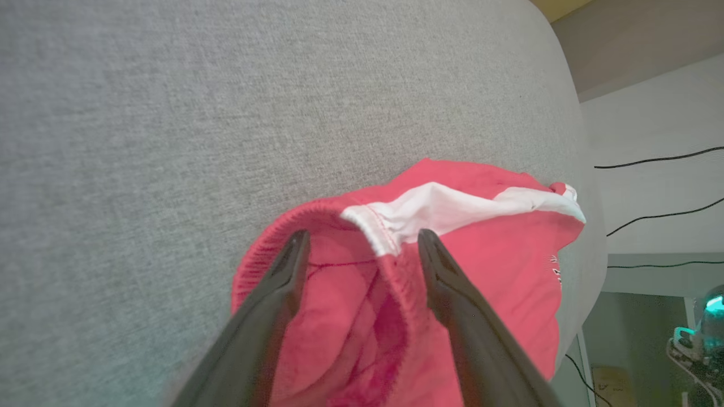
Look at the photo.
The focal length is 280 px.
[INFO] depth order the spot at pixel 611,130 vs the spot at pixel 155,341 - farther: the spot at pixel 611,130
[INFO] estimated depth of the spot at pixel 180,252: 11 centimetres
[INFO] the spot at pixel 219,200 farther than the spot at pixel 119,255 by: 2 centimetres
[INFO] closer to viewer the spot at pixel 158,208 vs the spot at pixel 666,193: the spot at pixel 158,208
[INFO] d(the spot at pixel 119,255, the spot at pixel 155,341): 3 centimetres
